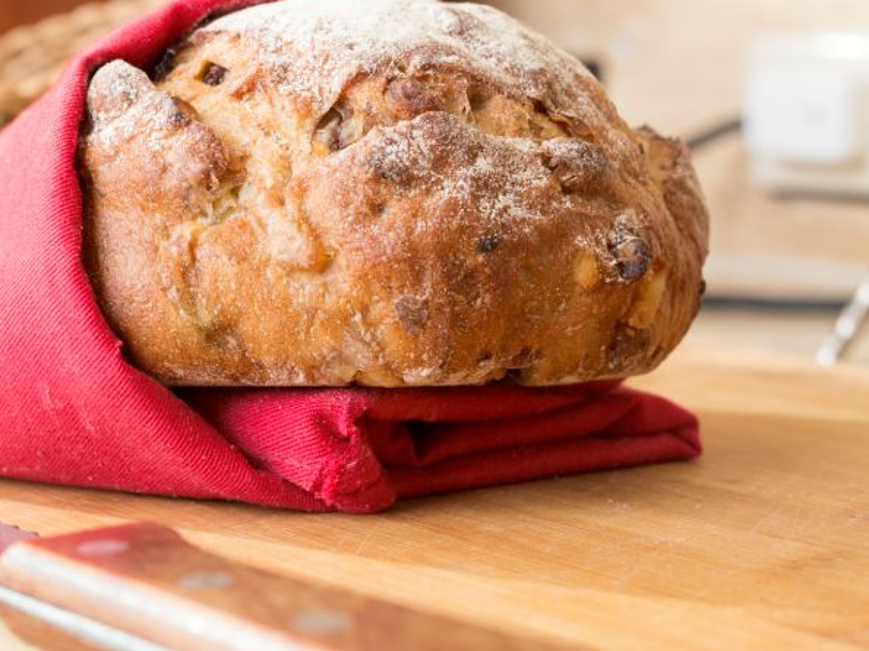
The distance from the camera to the red cloth napkin is fifty-seven centimetres.
